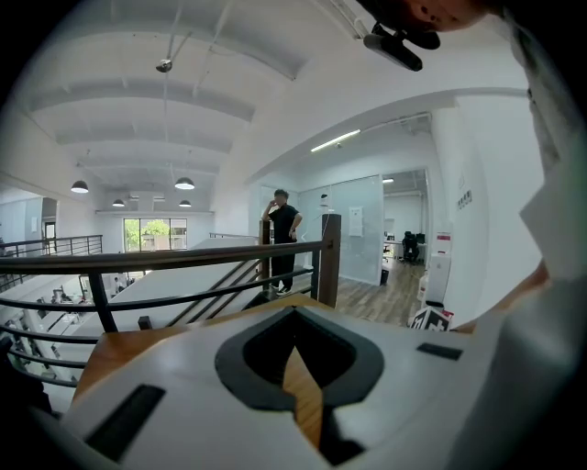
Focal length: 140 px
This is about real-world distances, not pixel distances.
Straight-line distance, point x=245, y=155 to point x=398, y=302: four hundred twenty-seven centimetres.
Straight-line distance, point x=282, y=214 to point x=201, y=182: five hundred forty-one centimetres.
Straight-line distance, point x=361, y=200 to point x=344, y=178: seventy-three centimetres.
In this image, the depth of point x=344, y=178 is roughly three hundred twenty-two centimetres.
The depth at point x=245, y=155 is two hundred eighty-four centimetres.
